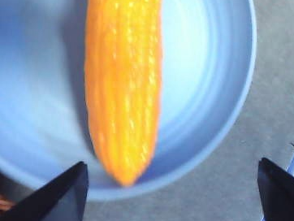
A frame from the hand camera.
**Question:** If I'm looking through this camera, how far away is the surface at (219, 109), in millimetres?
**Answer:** 290 millimetres.

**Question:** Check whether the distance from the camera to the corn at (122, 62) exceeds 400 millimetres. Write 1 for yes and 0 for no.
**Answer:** 0

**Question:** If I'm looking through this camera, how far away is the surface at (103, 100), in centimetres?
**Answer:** 23.0 centimetres.

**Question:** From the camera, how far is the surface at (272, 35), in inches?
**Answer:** 14.3 inches.

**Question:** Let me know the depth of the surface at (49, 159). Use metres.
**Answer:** 0.251 metres.

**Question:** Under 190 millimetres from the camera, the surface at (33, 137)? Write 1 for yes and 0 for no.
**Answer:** 0

